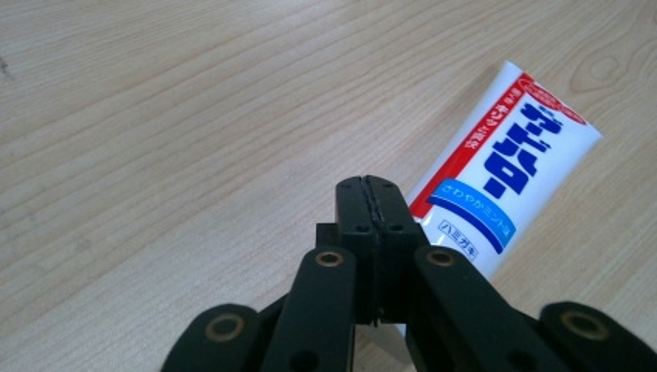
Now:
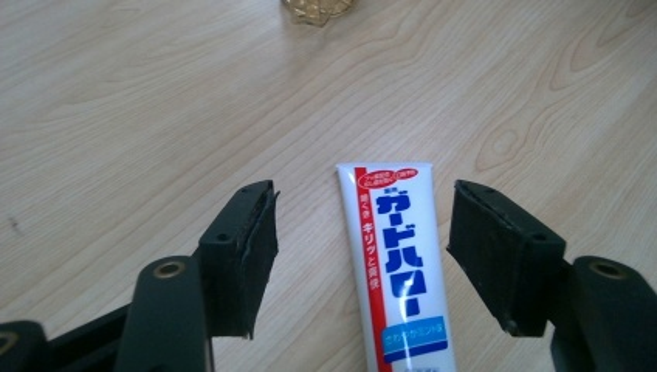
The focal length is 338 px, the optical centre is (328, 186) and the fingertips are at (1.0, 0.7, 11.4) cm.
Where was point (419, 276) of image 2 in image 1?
[522, 178]
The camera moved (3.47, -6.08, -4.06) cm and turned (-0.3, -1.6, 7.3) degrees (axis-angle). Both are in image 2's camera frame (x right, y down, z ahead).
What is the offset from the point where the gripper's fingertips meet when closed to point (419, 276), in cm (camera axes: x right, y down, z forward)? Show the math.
In image 1: (522, 178)
Lens distortion: small
Without the rotation = (522, 178) rotated by (0.3, 1.6, -7.3) degrees = (532, 150)
Disparity in y = 150 - 276 = -126 px
Pixels from centre = 150 - 186 = -36 px
Depth = (focal length · move down - pixels from centre · move ahead) / disparity = (338 · (-6.08) - (-36) · (-4.06)) / (-126) = (-2055.04 - 146.16) / (-126) = -2201.2 / (-126) = 17.5 cm
Right of the camera = (x - centre x) · depth / focal length = (419 - 328) · 17.5 / 338 = 4.7 cm
Down from the camera = (y - centre y) · depth / focal length = (276 - 186) · 17.5 / 338 = 4.7 cm
From the fingertips = (right, down, depth) - fingertips = (4.7, 4.7, 17.5) - (1.0, 0.7, 11.4) = (3.7, 4.0, 6.1) cm
Is that point where the fingertips would close? no
